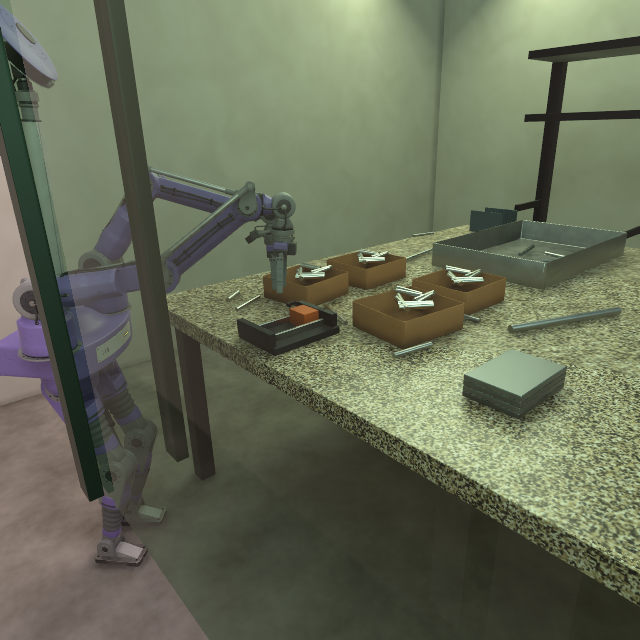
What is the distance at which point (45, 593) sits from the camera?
1.726 m

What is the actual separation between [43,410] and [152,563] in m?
1.476

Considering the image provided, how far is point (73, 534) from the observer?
1.977 metres

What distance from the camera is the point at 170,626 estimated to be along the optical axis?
1598 millimetres

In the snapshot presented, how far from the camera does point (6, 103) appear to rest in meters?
0.754

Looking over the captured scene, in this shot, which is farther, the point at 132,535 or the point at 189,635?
the point at 132,535

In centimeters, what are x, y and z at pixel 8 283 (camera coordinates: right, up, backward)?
(-174.4, 20.4, -280.1)

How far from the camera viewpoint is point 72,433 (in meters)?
0.959

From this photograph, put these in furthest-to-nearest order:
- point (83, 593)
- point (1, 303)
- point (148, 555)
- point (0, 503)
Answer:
point (1, 303), point (0, 503), point (148, 555), point (83, 593)

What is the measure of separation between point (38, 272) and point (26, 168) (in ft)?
0.550

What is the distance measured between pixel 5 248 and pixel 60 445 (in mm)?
1127

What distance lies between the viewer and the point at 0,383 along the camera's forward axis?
2.905 meters

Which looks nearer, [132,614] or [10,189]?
[10,189]

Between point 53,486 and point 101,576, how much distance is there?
648 mm

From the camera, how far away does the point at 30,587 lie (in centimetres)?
175.0

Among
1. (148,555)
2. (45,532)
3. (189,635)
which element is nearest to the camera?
(189,635)

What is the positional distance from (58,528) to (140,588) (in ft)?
1.697

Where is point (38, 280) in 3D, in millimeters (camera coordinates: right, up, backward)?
(-475, 67, -844)

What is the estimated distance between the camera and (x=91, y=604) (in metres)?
1.681

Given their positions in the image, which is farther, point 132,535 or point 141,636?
point 132,535

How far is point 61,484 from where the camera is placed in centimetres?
226.2

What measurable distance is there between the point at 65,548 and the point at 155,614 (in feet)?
1.705

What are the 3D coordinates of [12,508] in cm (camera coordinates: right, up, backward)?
(-130.6, -80.1, -212.4)
